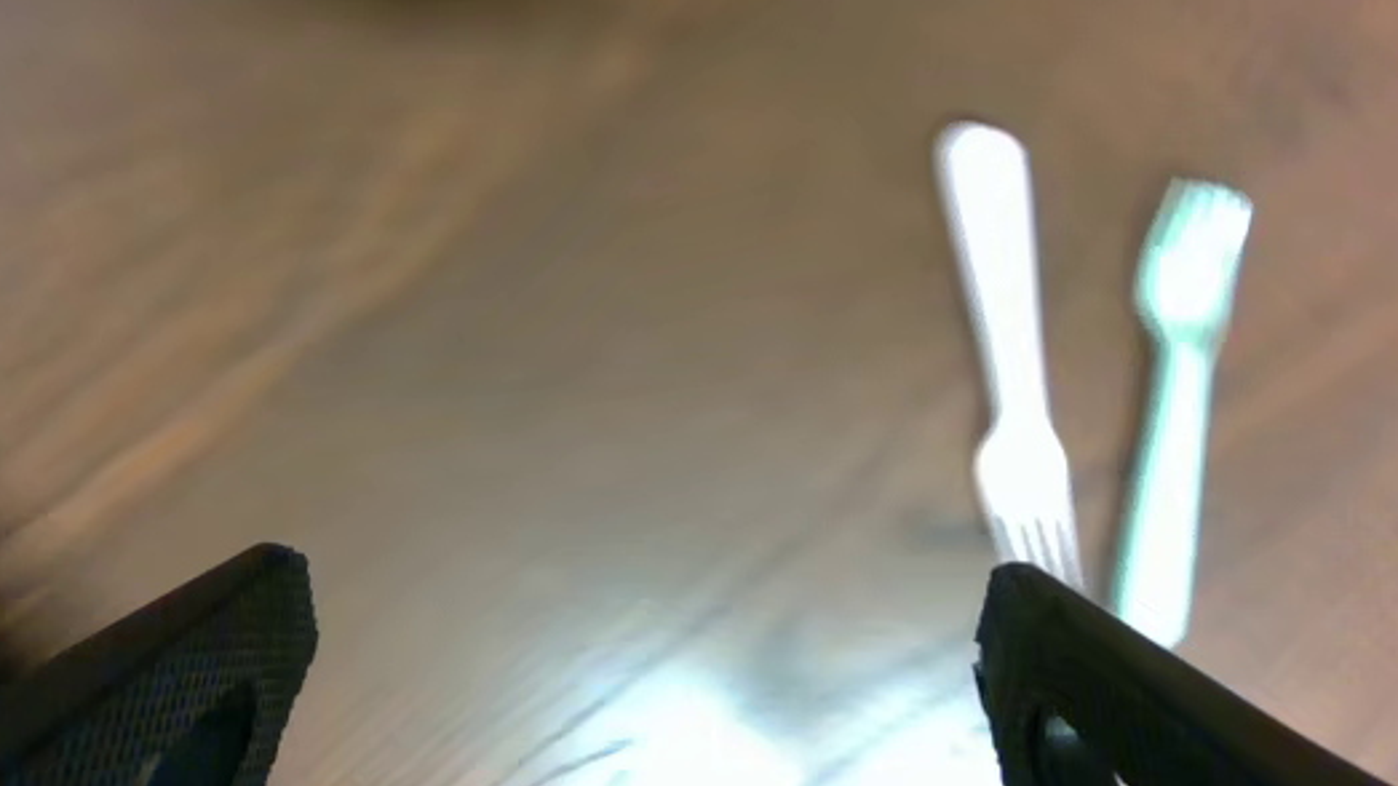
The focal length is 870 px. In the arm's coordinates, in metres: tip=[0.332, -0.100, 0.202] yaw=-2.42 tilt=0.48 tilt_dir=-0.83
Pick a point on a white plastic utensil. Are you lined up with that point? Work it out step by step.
White plastic utensil: pixel (976, 153)
Where the gripper would land: (647, 434)
Gap right in the picture ≈ 0.116 m
Gap up in the picture ≈ 0.099 m
Picture right, in the arm's axes = (cos(yaw), sin(yaw)) = (cos(-2.42), sin(-2.42)) = (-0.751, -0.661)
Picture up, in the arm's axes = (-sin(yaw), cos(yaw)) = (0.661, -0.751)
Move = gap right · picture right + gap up · picture up = 0.116 · (-0.751, -0.661) + 0.099 · (0.661, -0.751) = (-0.022, -0.151) m
New position = tip + move = (0.332, -0.100) + (-0.022, -0.151) = (0.310, -0.251) m
Length of the move = √((-0.022)² + (-0.151)²) = 0.153 m
Lined up (within 0.02 m)? 0.153 ≥ 0.02, so no
